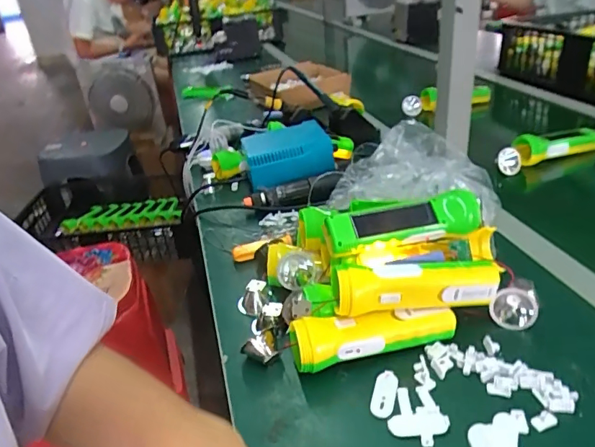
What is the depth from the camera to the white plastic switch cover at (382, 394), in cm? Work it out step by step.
Edges: (389, 370), (379, 418)
Real size parallel to the image plane ≈ 4.5 cm
Apparent size = √((389 - 379)² + (418 - 370)²) = 49 px
Focal length ≈ 480 px
Distance from the camera = focal length · real size / apparent size = 480 · 4.5 / 49 = 44.1 cm
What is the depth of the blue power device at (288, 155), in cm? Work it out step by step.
Edges: (246, 166), (332, 143)
Real size parallel to the image plane ≈ 14.8 cm
Apparent size = √((332 - 246)² + (166 - 143)²) = 89 px
Distance from the camera = focal length · real size / apparent size = 480 · 14.8 / 89 = 79.8 cm
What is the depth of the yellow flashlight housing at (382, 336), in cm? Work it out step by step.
Edges: (290, 346), (454, 334)
Real size parallel to the image plane ≈ 16.2 cm
Apparent size = √((454 - 290)² + (346 - 334)²) = 164 px
Distance from the camera = focal length · real size / apparent size = 480 · 16.2 / 164 = 47.4 cm
